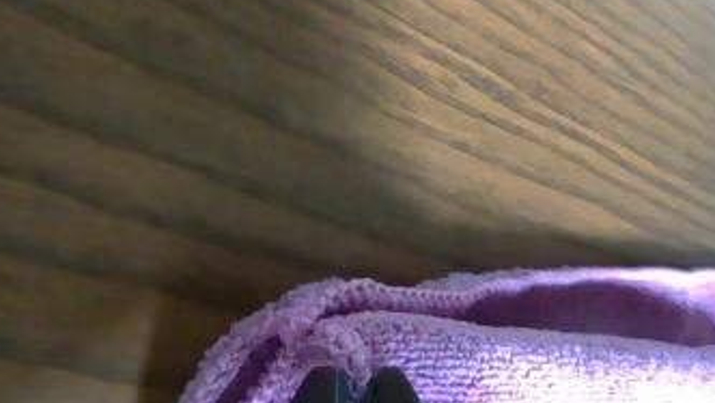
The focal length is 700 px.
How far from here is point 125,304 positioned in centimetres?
11.0

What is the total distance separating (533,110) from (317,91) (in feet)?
0.218

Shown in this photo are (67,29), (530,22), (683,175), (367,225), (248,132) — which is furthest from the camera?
(683,175)

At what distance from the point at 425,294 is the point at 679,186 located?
0.122 metres

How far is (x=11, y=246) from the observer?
0.320 ft

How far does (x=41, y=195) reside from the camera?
99 millimetres

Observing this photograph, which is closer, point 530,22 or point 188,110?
point 188,110

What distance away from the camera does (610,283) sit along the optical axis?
18.5 centimetres

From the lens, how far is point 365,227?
0.140 metres

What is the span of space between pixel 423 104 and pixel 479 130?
0.019m

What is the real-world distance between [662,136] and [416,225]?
108 mm

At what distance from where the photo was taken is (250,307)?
12.5 cm

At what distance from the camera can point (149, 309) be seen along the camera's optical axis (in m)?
0.112

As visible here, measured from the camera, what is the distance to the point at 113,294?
0.108 meters

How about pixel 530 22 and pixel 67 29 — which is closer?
pixel 67 29

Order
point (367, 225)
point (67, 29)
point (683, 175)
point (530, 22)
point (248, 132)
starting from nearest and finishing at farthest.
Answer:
point (67, 29) → point (248, 132) → point (367, 225) → point (530, 22) → point (683, 175)

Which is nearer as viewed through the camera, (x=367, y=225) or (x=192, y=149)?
(x=192, y=149)

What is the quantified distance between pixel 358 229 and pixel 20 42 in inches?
2.76

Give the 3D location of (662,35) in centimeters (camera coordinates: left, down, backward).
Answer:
(-9.2, -5.0, -20.8)

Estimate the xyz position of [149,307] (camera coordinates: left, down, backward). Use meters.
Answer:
(0.033, 0.017, -0.112)

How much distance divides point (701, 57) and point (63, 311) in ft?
0.684

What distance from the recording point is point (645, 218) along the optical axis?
21.4cm

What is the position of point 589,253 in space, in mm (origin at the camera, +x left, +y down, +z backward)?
(-64, 14, -195)
